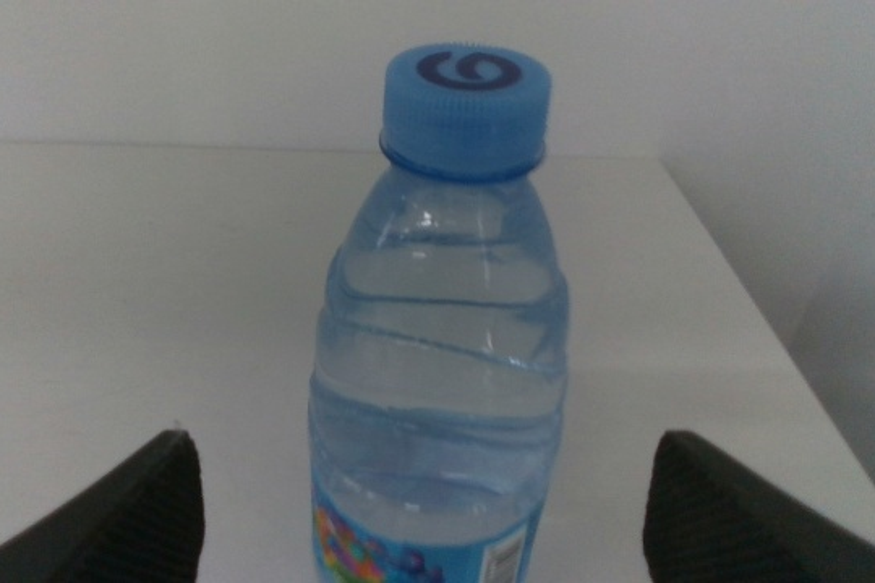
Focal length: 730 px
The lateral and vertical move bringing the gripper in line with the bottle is 1 cm right and 4 cm down.
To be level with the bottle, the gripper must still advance 4 cm.
